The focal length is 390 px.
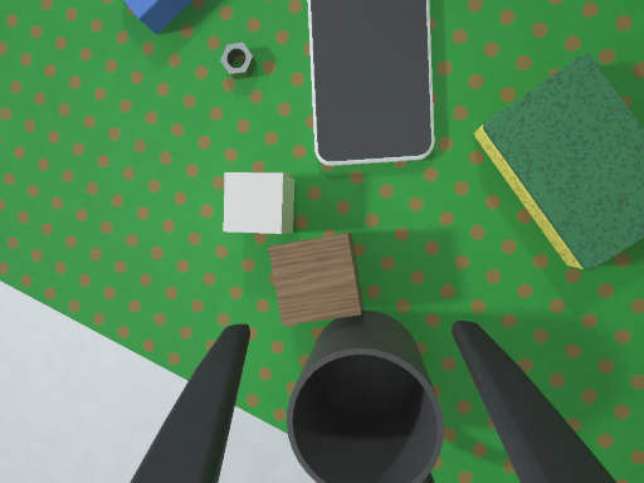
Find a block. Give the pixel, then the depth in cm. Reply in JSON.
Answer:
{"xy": [258, 203], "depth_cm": 23.4}

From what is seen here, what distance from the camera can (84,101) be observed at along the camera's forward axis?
28.4cm

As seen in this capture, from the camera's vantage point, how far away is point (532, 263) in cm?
25.0

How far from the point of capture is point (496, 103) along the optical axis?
249 millimetres

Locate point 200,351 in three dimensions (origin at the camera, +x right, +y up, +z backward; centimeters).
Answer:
(-8.7, -7.9, -28.1)

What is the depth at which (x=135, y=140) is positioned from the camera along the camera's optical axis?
0.920 ft

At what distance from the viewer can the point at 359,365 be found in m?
0.263

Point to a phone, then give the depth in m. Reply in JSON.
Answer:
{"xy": [371, 81], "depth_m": 0.250}

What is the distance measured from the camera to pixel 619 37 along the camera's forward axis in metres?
0.239

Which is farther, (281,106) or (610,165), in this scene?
(281,106)

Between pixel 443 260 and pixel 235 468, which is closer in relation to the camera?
pixel 443 260

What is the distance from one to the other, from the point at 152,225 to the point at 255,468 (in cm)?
84.1

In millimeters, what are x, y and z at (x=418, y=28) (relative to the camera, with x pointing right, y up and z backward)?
(60, 134, -245)

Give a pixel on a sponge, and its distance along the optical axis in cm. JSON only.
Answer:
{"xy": [574, 162], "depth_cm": 22.1}

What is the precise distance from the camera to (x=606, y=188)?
0.721 ft

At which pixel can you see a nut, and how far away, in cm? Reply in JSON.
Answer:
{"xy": [233, 54], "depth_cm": 26.4}

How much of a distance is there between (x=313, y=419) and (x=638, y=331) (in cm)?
20.9

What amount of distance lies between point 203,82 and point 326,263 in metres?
0.159

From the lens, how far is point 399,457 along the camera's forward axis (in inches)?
8.18

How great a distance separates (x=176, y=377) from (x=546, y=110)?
3.106 ft

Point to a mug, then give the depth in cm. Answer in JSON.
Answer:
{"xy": [365, 405], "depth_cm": 26.4}

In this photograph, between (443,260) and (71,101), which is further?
(71,101)
